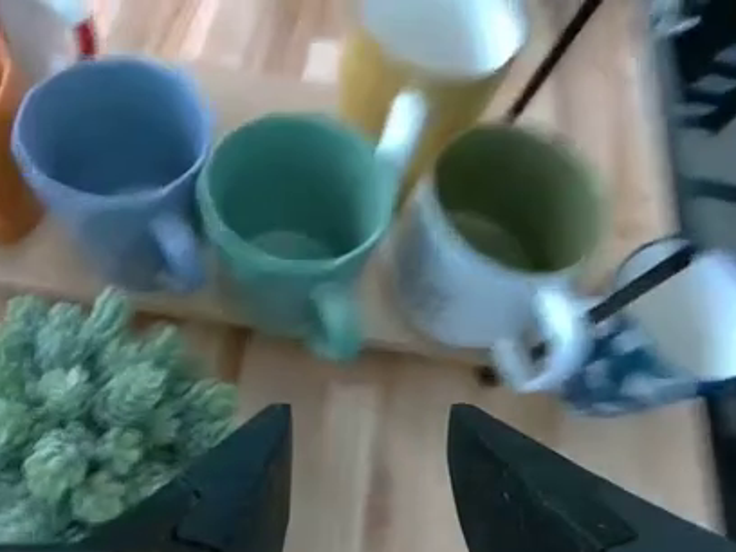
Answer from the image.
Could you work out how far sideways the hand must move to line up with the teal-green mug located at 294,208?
Left 2.9 centimeters.
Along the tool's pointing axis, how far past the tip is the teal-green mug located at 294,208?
24.7 centimeters.
